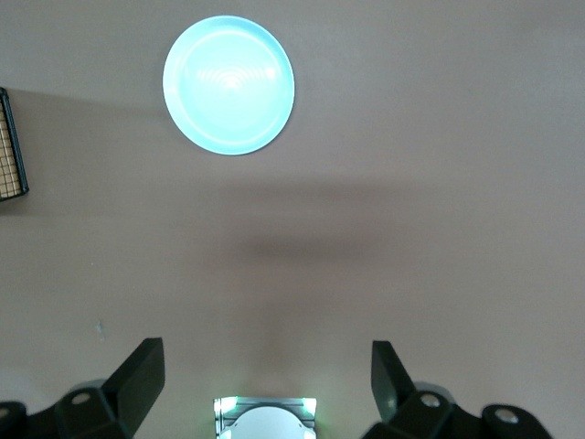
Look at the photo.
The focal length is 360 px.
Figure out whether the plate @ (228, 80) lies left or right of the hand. left
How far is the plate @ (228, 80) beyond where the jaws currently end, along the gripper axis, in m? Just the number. 0.376
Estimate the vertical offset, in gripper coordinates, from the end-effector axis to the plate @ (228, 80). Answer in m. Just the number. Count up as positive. 0.222
